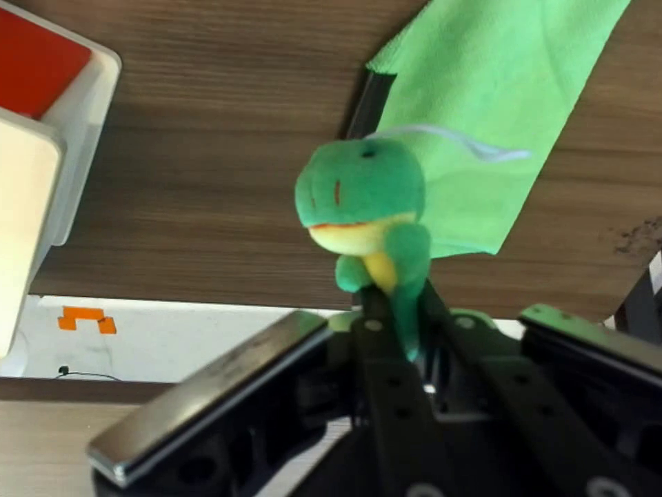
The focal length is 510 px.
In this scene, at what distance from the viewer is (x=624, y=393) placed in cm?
10.8

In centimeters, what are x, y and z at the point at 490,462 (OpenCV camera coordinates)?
(2.6, 3.5, 8.4)

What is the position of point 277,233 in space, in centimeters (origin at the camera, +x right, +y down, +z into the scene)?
(-3.9, -1.1, 36.5)

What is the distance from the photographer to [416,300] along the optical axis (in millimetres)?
149

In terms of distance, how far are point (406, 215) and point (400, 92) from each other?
0.172 m

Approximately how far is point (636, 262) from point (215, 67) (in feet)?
1.120

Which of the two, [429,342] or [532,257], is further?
[532,257]

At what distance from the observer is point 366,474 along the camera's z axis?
0.082 metres

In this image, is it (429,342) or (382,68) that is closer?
(429,342)

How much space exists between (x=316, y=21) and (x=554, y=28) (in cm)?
12.3

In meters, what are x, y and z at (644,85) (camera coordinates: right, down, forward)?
(0.186, -0.096, 0.308)

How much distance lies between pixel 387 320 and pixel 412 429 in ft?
0.155

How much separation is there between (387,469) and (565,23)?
10.49 inches

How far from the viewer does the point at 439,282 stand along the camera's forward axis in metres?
0.403

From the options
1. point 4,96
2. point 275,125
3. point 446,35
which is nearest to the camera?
point 4,96

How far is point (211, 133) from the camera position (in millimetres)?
313

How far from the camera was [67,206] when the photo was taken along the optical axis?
1.084 ft

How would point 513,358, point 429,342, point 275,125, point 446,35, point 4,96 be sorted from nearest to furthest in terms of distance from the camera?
point 513,358 < point 429,342 < point 4,96 < point 446,35 < point 275,125

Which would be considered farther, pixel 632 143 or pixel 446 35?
pixel 632 143

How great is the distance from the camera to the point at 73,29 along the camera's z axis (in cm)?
27.1

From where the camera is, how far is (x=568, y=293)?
0.417 meters

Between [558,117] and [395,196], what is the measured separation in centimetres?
21.6

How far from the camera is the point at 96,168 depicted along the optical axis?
1.062 ft
